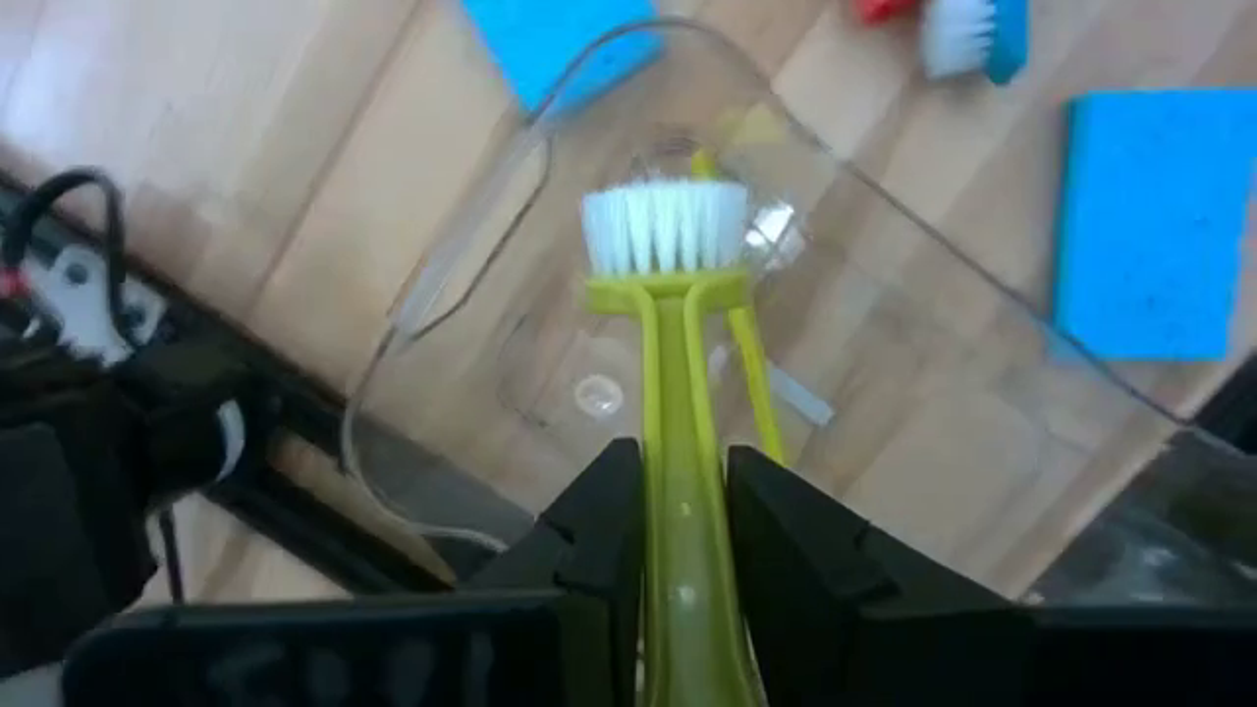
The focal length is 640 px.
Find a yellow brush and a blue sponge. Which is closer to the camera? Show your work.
Yellow brush: pixel (664, 224), depth ≈ 12.1 cm
Blue sponge: pixel (1163, 144), depth ≈ 23.7 cm
Comparison: 12.1 < 23.7
Closer to the camera: yellow brush
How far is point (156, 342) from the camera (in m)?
0.272
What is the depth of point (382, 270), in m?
0.283
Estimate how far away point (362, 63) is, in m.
0.266
